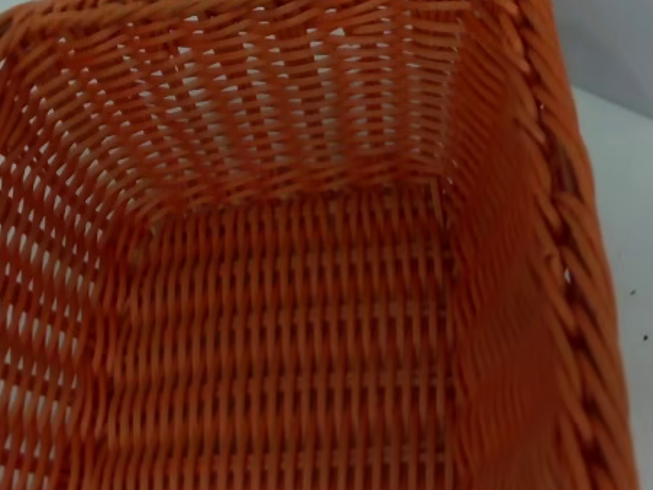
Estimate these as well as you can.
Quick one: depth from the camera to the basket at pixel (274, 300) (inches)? roughly 12.5 in
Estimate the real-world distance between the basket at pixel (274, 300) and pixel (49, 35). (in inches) roughly 4.7 in
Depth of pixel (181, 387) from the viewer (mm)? roughly 310 mm
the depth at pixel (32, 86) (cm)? roughly 30.6 cm
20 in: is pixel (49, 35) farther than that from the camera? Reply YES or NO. NO
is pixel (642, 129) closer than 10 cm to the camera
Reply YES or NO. NO
